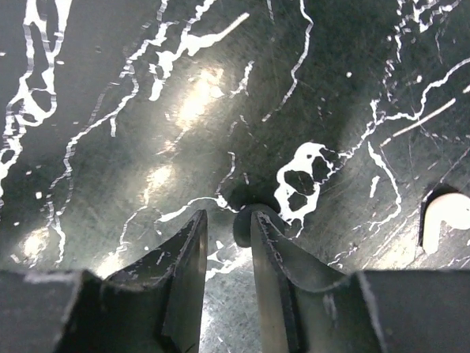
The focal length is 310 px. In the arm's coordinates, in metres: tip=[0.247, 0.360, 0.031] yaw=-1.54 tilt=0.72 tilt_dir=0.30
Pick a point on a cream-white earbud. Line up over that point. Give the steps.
Cream-white earbud: pixel (454, 209)
Going straight down, the gripper lands at: (236, 206)
Offset right in the image: about 0.100 m
Offset up in the image: about 0.007 m
Image right, in the arm's axes = (cos(yaw), sin(yaw)) = (cos(-1.54), sin(-1.54)) = (0.031, -1.000)
Image up, in the arm's axes = (-sin(yaw), cos(yaw)) = (1.000, 0.031)
Move = offset right * image right + offset up * image up = 0.100 * (0.031, -1.000) + 0.007 * (1.000, 0.031) = (0.010, -0.100) m
Target = tip + move = (0.247, 0.360) + (0.010, -0.100) = (0.257, 0.260) m
Length of the move = sqrt(0.010^2 + (-0.100)^2) = 0.100 m
Already lined up (within 0.02 m)? 0.100 >= 0.02, so no
